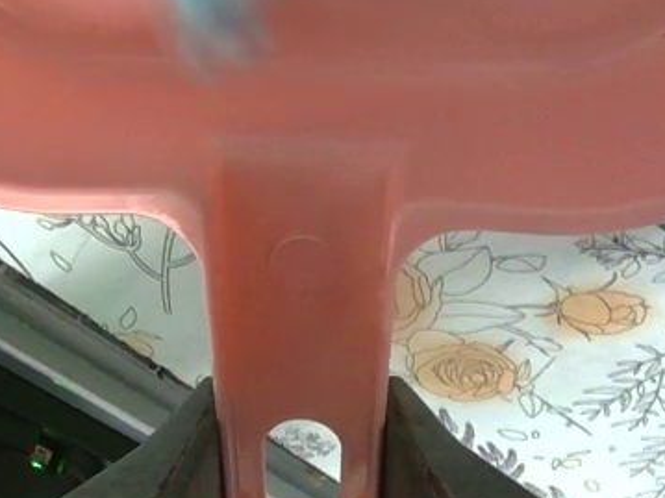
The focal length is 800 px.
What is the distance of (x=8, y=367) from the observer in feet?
0.741

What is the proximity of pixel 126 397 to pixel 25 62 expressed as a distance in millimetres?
147

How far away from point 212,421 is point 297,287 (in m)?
0.023

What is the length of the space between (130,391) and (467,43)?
16.7 centimetres

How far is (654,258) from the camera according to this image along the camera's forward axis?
0.167 m

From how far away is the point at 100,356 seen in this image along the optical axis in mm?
234

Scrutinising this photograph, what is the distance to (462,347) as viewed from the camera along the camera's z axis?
19.8 cm

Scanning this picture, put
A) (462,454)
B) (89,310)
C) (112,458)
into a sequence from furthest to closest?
(112,458)
(89,310)
(462,454)

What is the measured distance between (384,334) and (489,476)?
2.8 cm

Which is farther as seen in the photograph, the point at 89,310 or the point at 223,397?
the point at 89,310

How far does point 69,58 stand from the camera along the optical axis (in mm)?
121

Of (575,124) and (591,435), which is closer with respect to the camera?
(575,124)

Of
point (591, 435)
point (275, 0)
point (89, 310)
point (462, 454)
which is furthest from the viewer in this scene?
point (591, 435)

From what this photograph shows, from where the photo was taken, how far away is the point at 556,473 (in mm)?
241

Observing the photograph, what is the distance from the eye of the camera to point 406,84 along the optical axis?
12.0cm

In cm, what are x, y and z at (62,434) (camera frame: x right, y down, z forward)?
(-8.2, 5.6, 23.7)

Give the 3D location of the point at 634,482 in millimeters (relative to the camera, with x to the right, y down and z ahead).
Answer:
(91, 71, 241)

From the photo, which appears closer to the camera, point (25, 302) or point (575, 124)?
point (575, 124)

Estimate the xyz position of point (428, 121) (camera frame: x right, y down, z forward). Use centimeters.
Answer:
(1.4, -1.8, 11.5)

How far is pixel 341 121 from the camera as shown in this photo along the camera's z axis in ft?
0.370

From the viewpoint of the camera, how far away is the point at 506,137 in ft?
0.374

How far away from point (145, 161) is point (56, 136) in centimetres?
1.4

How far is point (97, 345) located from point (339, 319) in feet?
0.443
